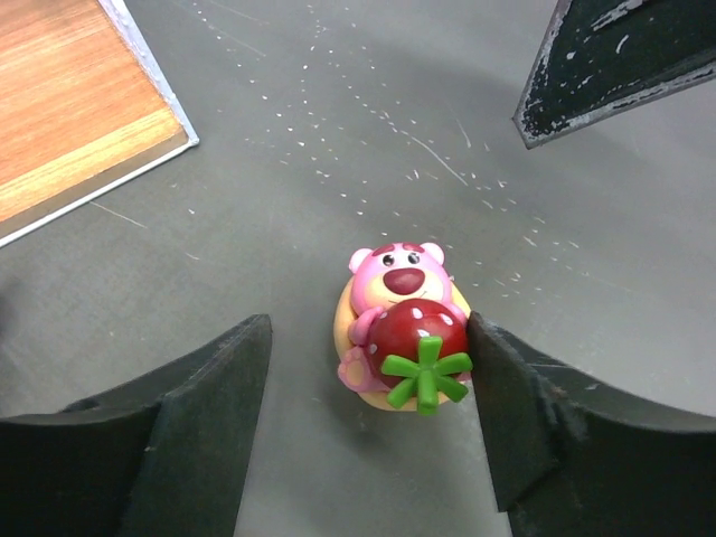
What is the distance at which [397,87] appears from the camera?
0.242 meters

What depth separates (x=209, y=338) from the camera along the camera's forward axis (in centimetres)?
18.4

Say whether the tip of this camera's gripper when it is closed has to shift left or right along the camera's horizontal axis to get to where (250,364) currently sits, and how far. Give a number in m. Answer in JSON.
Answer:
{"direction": "left", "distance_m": 0.034}

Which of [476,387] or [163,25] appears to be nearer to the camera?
[476,387]

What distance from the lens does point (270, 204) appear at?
0.211 m

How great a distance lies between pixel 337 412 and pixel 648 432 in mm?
131

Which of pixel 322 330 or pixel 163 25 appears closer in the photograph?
pixel 322 330

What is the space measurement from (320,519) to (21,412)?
0.125 meters

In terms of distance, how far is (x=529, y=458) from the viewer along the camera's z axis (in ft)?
0.300

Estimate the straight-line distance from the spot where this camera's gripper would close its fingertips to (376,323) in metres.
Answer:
0.009

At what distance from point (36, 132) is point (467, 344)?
229mm

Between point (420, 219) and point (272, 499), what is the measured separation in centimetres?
13.2

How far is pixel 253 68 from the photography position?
0.250 meters

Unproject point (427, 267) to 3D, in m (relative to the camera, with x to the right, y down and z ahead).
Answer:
(0.023, 0.000, 0.155)

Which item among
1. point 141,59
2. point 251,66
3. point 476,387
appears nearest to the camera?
point 476,387

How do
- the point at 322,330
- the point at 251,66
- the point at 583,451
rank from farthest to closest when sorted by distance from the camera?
the point at 251,66 → the point at 322,330 → the point at 583,451

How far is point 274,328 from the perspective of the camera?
0.185 meters

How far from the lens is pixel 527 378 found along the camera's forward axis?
9.2 cm

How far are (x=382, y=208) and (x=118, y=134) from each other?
0.135 metres

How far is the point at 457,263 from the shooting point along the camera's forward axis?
0.647 ft

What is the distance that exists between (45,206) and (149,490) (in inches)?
7.27

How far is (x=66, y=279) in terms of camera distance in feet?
0.641

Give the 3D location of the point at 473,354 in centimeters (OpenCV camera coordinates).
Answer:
(3.5, 2.7, 13.9)

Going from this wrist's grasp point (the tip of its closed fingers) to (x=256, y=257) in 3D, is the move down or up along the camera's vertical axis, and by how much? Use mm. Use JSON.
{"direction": "up", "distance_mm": 24}

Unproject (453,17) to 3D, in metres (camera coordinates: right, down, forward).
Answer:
(0.055, -0.155, 0.267)

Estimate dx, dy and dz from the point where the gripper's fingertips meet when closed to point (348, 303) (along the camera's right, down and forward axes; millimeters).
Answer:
(-7, -6, 14)

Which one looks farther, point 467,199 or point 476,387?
point 467,199
